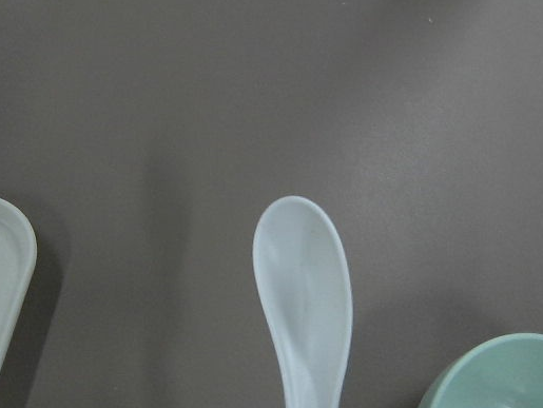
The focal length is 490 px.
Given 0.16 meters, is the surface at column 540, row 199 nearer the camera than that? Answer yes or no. No
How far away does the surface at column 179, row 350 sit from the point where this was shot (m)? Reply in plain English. Measured from the camera, the surface at column 179, row 350 is 0.266 meters away.
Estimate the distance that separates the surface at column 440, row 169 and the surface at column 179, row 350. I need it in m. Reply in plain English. The surface at column 440, row 169 and the surface at column 179, row 350 sit about 0.211 meters from each other.
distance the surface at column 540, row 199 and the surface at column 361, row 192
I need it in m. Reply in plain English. The direct distance between the surface at column 540, row 199 and the surface at column 361, row 192 works out to 0.135 meters.
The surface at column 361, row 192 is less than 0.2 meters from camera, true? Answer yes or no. No
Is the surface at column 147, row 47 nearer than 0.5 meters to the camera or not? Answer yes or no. Yes
